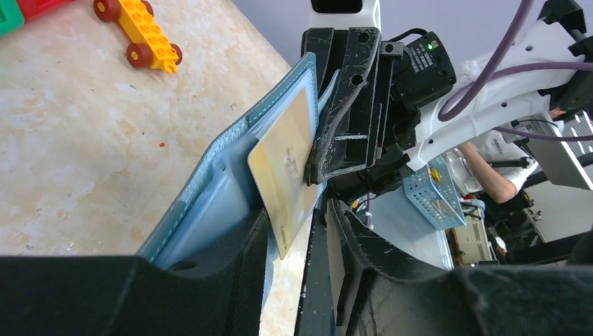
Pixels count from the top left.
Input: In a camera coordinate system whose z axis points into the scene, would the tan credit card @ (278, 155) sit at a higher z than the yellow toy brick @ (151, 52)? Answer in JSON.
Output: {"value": "no"}
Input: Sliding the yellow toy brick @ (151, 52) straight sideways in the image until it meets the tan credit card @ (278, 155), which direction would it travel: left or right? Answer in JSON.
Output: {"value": "right"}
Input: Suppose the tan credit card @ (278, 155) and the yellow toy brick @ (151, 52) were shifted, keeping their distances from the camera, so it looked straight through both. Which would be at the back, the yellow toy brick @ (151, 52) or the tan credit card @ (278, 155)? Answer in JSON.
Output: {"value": "the yellow toy brick"}
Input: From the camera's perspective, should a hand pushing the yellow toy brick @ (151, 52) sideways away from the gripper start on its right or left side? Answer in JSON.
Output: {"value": "right"}
